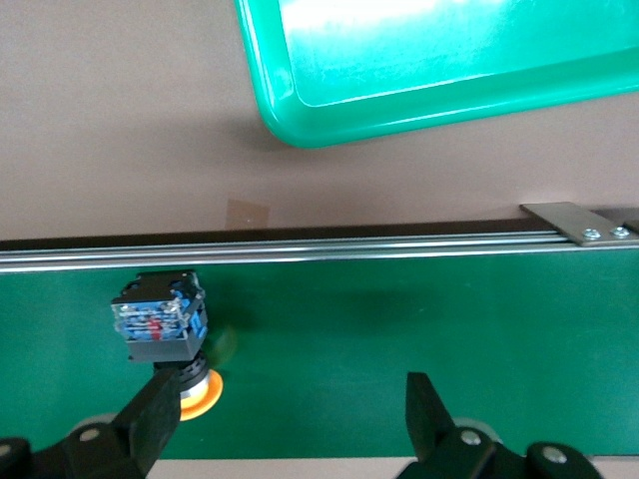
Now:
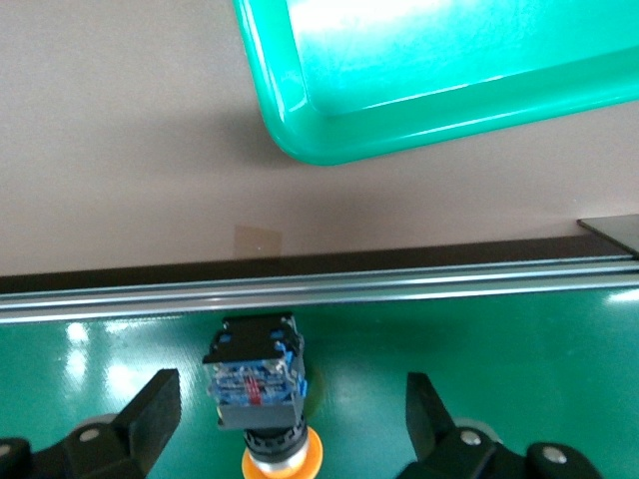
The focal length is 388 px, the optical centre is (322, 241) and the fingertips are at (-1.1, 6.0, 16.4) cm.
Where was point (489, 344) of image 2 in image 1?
[438, 301]
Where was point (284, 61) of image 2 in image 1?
[276, 58]
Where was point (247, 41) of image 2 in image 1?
[245, 39]
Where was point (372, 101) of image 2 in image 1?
[350, 95]
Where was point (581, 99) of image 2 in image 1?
[522, 101]
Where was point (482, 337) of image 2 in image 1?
[432, 295]
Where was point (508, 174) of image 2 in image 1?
[462, 162]
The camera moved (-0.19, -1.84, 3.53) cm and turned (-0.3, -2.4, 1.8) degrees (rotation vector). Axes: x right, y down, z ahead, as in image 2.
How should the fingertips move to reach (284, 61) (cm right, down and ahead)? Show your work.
Same point in image 1: (276, 58)
Lens distortion: small
Without the rotation = (276, 58) rotated by (0.3, 2.4, -1.8) degrees = (287, 58)
Disparity in x = 287 - 284 = 3 px, too small to triangulate
Depth by eye ≈ 18.5 cm
Right of the camera = (x - centre x) × depth / focal length = (284 - 322) × 18.5 / 388 = -1.8 cm
Down from the camera = (y - centre y) × depth / focal length = (61 - 241) × 18.5 / 388 = -8.6 cm
From the fingertips = (right, down, depth) - fingertips = (-1.8, -8.6, 18.5) - (-1.1, 6.0, 16.4) = (-0.7, -14.6, 2.1) cm
Would the fingertips close on that exact spot? no
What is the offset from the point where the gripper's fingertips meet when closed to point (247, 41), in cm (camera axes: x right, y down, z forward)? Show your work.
Same point in image 1: (245, 39)
Lens distortion: small
Without the rotation = (245, 39) rotated by (0.3, 2.4, -1.8) degrees = (255, 40)
Disparity in x = 255 - 247 = 8 px, too small to triangulate
Depth by eye ≈ 17.3 cm
Right of the camera = (x - centre x) × depth / focal length = (247 - 322) × 17.3 / 388 = -3.3 cm
Down from the camera = (y - centre y) × depth / focal length = (41 - 241) × 17.3 / 388 = -8.9 cm
From the fingertips = (right, down, depth) - fingertips = (-3.3, -8.9, 17.3) - (-1.1, 6.0, 16.4) = (-2.2, -14.9, 0.9) cm
Would the fingertips close on that exact spot? no
